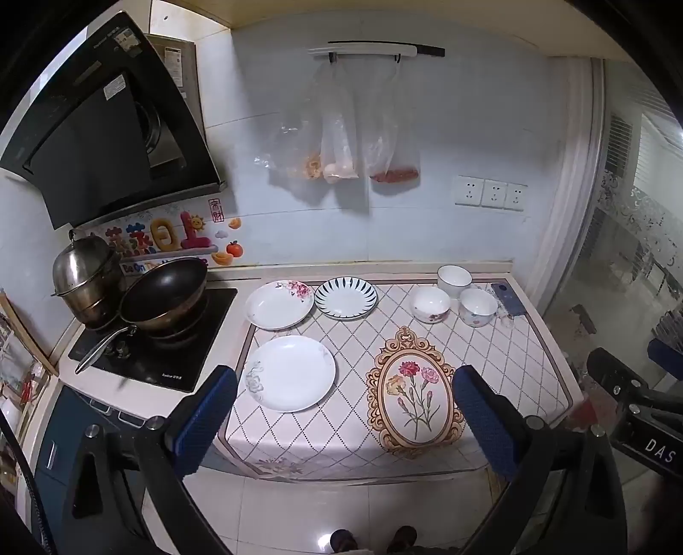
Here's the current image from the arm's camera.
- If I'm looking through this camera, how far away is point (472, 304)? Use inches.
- around 27.7 in
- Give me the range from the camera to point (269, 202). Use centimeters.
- around 71.9 cm
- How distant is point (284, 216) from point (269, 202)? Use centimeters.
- around 6.4 cm
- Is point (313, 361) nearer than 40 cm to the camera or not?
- no
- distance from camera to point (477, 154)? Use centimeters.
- around 61.0 cm
